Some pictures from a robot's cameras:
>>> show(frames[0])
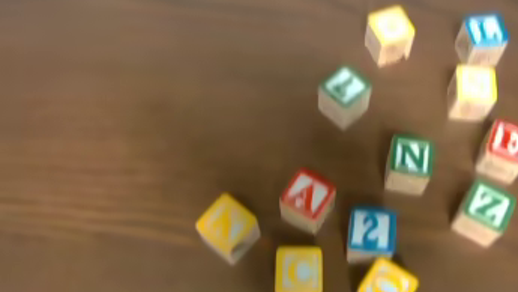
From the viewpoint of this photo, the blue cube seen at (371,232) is 12.3 in away.
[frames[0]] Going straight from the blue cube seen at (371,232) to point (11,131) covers 11.6 in.
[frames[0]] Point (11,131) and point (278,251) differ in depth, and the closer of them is point (278,251).
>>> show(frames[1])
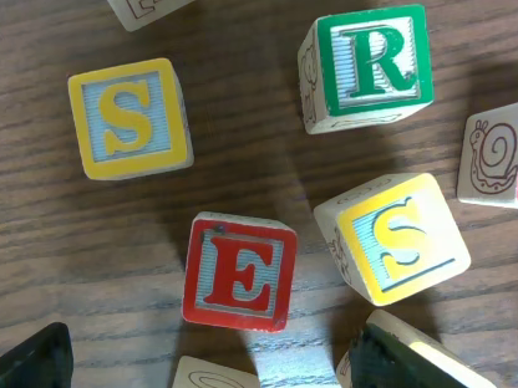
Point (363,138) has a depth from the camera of 5.8 in.
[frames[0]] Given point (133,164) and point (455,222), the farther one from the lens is point (133,164).
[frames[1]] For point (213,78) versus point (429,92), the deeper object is point (213,78).
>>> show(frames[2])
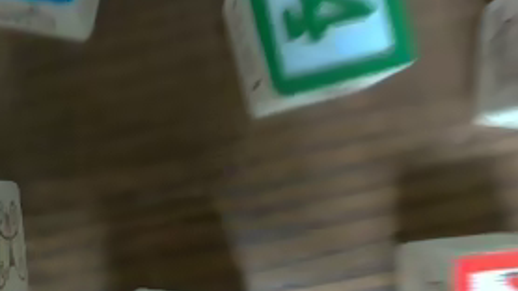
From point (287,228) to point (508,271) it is 1.9 in.
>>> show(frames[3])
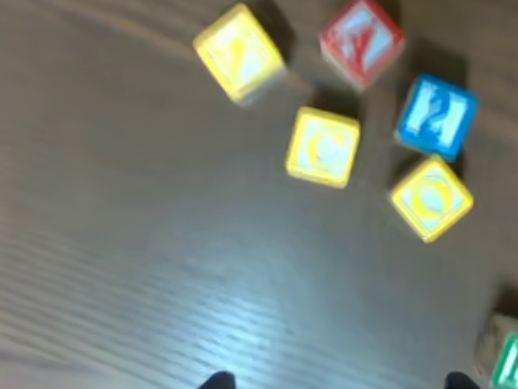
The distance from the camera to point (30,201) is 11.7 in.
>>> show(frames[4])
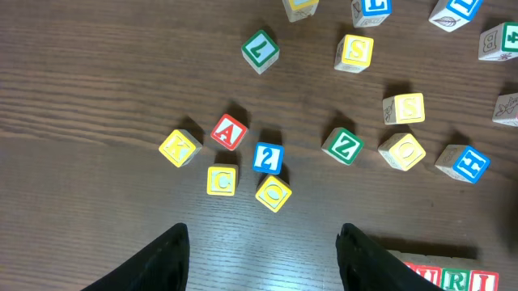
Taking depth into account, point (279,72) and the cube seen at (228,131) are 3.7 in apart.
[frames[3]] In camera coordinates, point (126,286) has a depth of 11.6 in.
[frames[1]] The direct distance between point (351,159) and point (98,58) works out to 3.8 in.
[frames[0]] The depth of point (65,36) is 17.9 in.
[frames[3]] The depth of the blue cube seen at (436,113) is 9.2 in.
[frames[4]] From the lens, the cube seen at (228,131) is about 10.9 in away.
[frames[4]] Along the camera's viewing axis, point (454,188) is 12.0 in out.
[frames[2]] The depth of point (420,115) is 6.3 in.
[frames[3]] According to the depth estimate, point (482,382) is 10.6 in from the camera.
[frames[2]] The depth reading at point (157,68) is 5.9 in.
